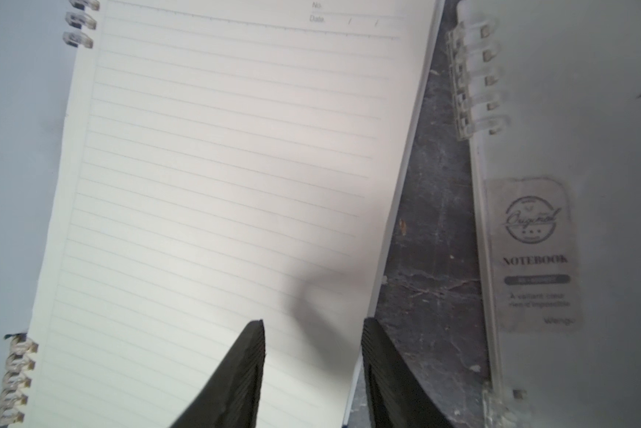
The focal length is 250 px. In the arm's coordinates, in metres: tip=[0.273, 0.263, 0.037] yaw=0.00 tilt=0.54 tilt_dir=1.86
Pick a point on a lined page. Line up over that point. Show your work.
Lined page: at (241, 102)
Where the gripper would land: (322, 315)
Error right in the picture ≈ -0.042 m
Error up in the picture ≈ 0.098 m
Picture right, in the arm's axes = (cos(yaw), sin(yaw)) = (cos(0.00), sin(0.00)) = (1.000, 0.000)
Picture up, in the arm's axes = (-sin(yaw), cos(yaw)) = (0.000, 1.000)
Move = error right · picture right + error up · picture up = -0.042 · (1.000, 0.000) + 0.098 · (0.000, 1.000) = (-0.042, 0.098) m
Goal = tip + move = (0.273, 0.263) + (-0.042, 0.098) = (0.231, 0.361) m
Length of the move = √((-0.042)² + 0.098²) = 0.107 m
Lined up before the move (within 0.02 m)? 0.107 ≥ 0.02, so no
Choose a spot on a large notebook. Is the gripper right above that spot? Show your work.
Large notebook: at (562, 71)
Where the gripper would land: (322, 315)
Error right in the picture ≈ 0.100 m
Error up in the picture ≈ 0.101 m
Picture right, in the arm's axes = (cos(yaw), sin(yaw)) = (cos(0.00), sin(0.00)) = (1.000, 0.000)
Picture up, in the arm's axes = (-sin(yaw), cos(yaw)) = (0.000, 1.000)
Move = error right · picture right + error up · picture up = 0.100 · (1.000, 0.000) + 0.101 · (0.000, 1.000) = (0.100, 0.101) m
Goal = tip + move = (0.273, 0.263) + (0.100, 0.101) = (0.373, 0.364) m
Length of the move = √(0.100² + 0.101²) = 0.142 m
Lined up (within 0.02 m)? 0.142 ≥ 0.02, so no
